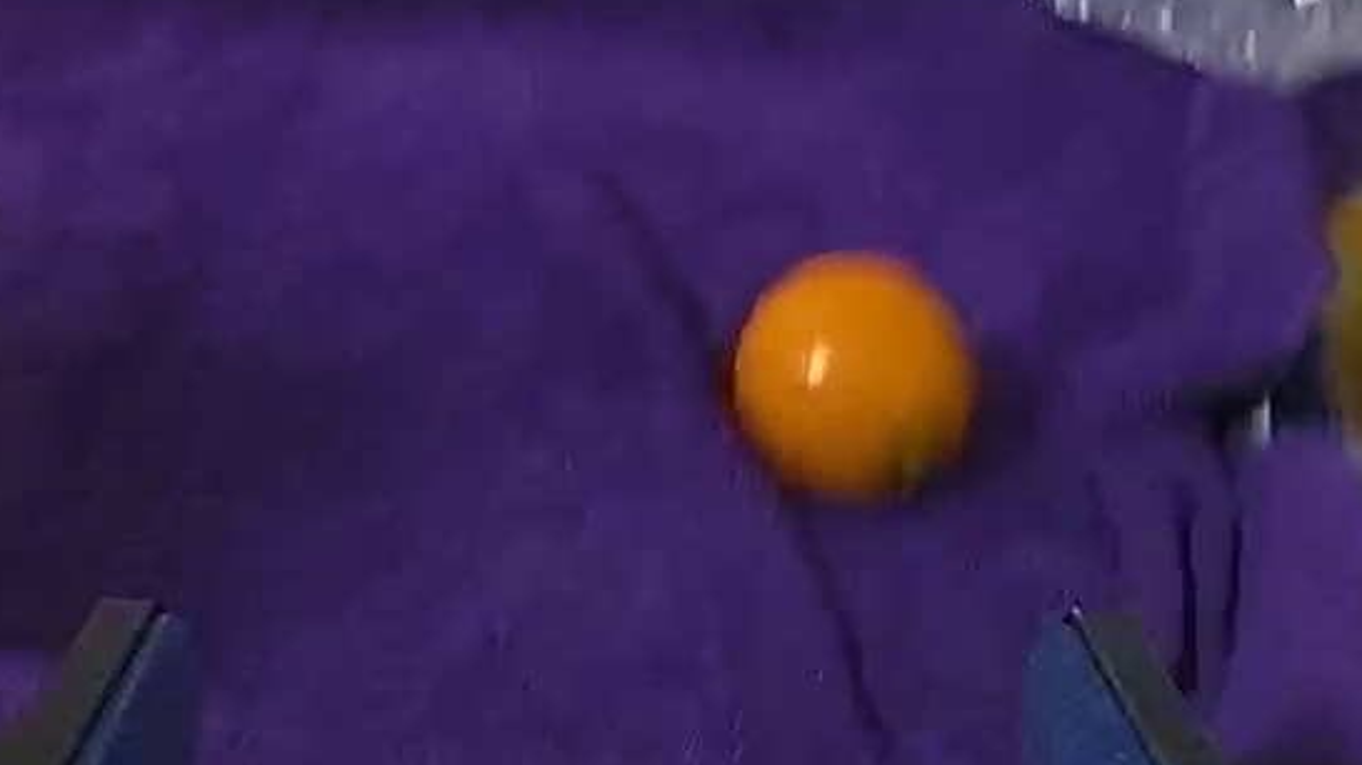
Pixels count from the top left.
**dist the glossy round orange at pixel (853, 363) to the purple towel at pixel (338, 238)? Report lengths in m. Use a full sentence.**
Measured in 3D, the distance from the glossy round orange at pixel (853, 363) to the purple towel at pixel (338, 238) is 0.109 metres.

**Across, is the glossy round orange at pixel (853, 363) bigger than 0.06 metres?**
nope

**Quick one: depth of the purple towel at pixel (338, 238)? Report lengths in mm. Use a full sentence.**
The estimated depth of the purple towel at pixel (338, 238) from the camera is 279 millimetres.

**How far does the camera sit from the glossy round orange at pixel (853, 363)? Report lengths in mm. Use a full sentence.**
Along the camera's viewing axis, the glossy round orange at pixel (853, 363) is 210 millimetres out.

